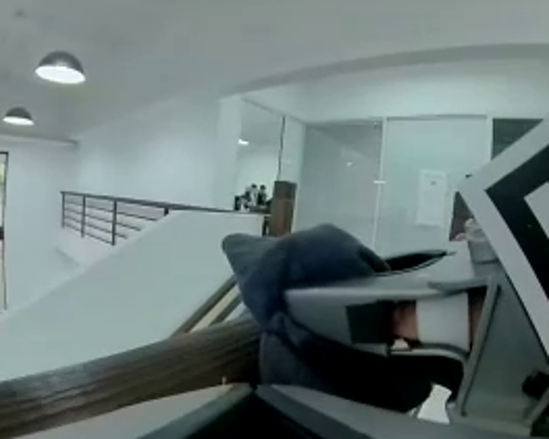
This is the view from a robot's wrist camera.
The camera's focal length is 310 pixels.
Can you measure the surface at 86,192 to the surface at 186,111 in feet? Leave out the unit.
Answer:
11.2
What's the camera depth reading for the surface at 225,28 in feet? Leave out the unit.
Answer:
9.1
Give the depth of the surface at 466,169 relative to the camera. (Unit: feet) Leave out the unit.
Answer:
10.8
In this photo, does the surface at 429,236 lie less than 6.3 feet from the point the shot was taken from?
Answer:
No.
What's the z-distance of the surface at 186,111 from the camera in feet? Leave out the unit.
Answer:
11.8
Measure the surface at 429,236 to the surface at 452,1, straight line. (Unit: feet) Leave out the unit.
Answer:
8.4
